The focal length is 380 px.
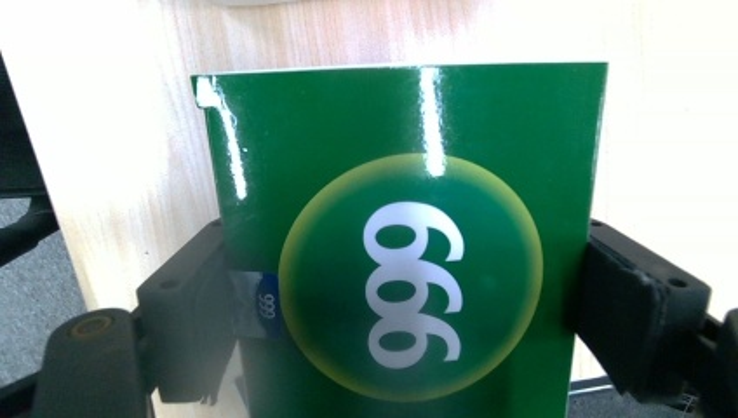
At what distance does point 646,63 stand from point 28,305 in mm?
1254

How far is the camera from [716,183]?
21.0 cm

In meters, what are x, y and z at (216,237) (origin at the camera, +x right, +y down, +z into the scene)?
(-0.033, 0.006, 0.082)

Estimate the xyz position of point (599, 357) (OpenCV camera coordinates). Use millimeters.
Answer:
(48, 31, 78)

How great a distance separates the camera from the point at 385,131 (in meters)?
0.071

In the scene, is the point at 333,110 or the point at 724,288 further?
the point at 724,288

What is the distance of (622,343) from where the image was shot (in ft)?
0.235

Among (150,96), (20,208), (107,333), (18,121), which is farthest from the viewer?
(20,208)

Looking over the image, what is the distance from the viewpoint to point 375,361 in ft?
0.270

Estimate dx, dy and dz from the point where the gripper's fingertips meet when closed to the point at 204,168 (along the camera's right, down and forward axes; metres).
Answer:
(-0.095, -0.028, 0.086)

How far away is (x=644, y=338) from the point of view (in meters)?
0.066

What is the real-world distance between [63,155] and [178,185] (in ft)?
0.197

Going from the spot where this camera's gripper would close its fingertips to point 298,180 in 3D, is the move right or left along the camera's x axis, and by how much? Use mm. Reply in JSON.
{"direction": "left", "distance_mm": 23}

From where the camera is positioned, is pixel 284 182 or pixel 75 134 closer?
pixel 284 182

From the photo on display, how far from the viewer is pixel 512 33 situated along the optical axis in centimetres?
18.7

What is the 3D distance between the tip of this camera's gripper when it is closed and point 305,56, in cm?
11.8

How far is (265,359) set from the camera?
8.5 cm

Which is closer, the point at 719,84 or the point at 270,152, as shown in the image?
the point at 270,152

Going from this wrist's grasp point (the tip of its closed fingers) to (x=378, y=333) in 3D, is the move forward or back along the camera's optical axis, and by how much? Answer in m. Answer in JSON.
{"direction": "back", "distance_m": 0.032}

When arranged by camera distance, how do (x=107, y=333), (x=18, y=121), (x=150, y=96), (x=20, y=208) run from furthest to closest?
(x=20, y=208) > (x=18, y=121) > (x=150, y=96) > (x=107, y=333)

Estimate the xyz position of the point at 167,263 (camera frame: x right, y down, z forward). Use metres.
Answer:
(-0.039, 0.011, 0.074)

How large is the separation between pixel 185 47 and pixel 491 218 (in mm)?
177

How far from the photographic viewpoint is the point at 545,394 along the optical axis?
0.087 metres

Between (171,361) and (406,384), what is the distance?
0.158ft

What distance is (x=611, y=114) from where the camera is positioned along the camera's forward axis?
0.198m

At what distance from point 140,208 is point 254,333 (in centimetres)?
15.6
